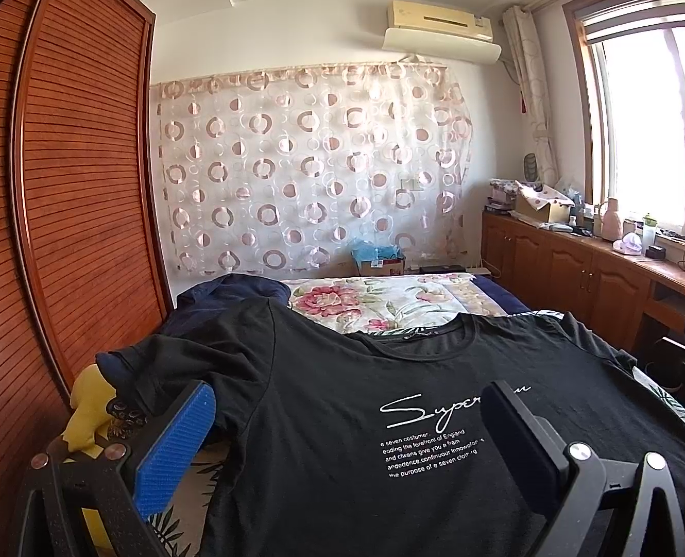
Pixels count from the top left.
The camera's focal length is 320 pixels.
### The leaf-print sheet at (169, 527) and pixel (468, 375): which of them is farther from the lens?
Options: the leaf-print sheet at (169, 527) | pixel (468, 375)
pixel (468, 375)

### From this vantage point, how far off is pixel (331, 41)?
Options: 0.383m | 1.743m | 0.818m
1.743m

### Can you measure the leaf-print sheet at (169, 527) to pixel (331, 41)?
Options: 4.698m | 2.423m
2.423m

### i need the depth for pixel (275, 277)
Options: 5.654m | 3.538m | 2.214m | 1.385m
2.214m

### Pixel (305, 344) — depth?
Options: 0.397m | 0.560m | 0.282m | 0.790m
0.397m

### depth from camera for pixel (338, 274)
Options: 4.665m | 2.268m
2.268m

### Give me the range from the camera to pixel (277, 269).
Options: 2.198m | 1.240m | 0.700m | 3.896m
2.198m

